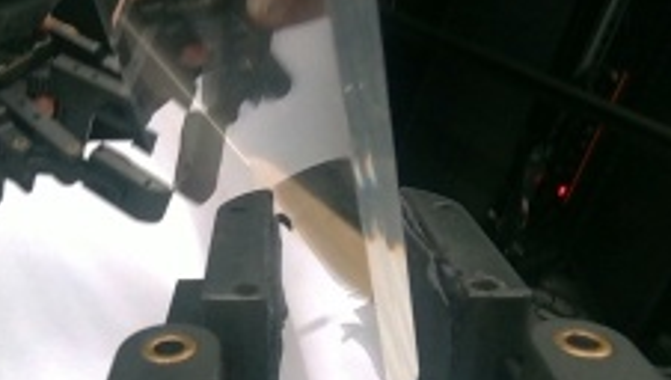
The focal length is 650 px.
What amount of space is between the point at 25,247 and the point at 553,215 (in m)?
1.842

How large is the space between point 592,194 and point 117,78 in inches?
74.71

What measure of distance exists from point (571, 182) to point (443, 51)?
2.950ft

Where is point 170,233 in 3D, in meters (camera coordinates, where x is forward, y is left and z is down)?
(0.519, 0.135, 0.035)

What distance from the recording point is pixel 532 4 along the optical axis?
1.478 meters

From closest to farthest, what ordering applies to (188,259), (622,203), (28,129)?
(28,129) → (188,259) → (622,203)

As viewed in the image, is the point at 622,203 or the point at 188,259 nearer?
the point at 188,259

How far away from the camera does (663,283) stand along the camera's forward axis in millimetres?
1618

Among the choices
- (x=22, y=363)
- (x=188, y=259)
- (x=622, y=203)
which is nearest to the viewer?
(x=22, y=363)

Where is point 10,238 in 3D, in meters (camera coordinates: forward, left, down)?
(0.447, 0.235, 0.036)

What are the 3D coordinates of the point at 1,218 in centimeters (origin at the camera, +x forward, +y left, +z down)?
(46.5, 25.2, 2.1)

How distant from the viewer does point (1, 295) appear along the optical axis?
39.3 cm

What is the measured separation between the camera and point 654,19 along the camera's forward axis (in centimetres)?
183.9

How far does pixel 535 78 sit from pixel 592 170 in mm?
923

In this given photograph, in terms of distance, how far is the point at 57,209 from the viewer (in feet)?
1.640

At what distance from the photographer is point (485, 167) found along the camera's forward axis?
163.8 cm

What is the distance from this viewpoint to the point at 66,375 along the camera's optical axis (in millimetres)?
352

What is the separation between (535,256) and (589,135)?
1.310ft

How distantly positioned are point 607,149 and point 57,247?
1.820m

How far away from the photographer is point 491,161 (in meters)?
1.627

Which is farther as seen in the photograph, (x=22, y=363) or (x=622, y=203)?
(x=622, y=203)

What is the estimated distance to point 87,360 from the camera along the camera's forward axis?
36.7 centimetres
